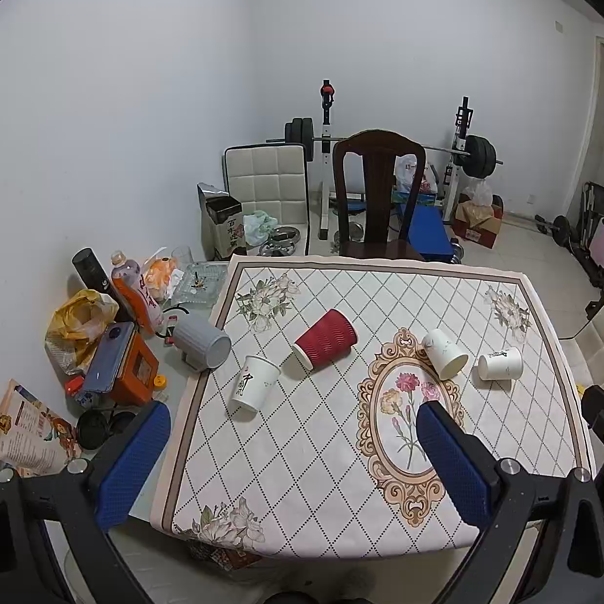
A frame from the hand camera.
Which way does the red ribbed cup @ <331, 337> slide in the picture if it's pulled away from the small white cup @ <499, 365>, right or left?
left
If the small white cup @ <499, 365> tows the red ribbed cup @ <331, 337> behind it, which way is the pair heading in the image, left or right?
right
